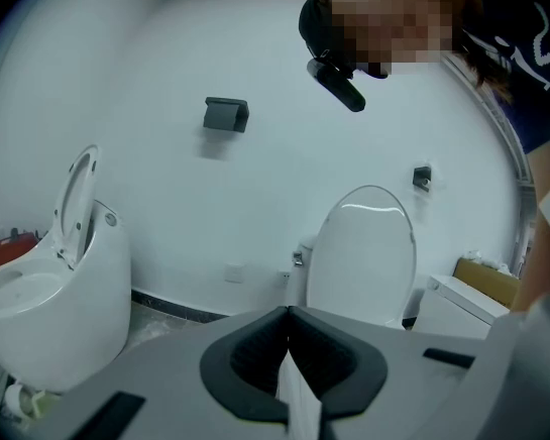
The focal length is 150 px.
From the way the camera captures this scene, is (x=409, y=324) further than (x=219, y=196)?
Yes

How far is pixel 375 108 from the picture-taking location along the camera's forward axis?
2.243ft

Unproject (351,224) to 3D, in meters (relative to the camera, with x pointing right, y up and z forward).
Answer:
(0.213, -0.010, 0.393)

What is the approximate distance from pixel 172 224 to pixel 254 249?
1.452 ft

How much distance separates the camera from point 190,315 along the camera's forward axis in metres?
0.734

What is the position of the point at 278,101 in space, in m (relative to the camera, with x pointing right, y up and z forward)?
(0.006, 0.598, 0.671)

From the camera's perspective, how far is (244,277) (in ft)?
2.382

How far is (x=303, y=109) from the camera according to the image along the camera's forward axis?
26.66 inches

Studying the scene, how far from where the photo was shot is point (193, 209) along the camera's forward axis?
2.295 ft

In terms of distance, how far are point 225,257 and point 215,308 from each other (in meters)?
0.311

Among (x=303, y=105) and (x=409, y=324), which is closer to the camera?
(x=303, y=105)

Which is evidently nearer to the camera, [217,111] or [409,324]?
[217,111]

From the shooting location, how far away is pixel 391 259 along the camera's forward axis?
1.247 ft

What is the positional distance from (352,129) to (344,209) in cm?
57.9

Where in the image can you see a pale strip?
(303, 410)

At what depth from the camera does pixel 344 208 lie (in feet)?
1.307

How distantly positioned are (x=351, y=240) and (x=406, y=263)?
21.9 cm

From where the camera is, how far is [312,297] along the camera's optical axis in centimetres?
36.5
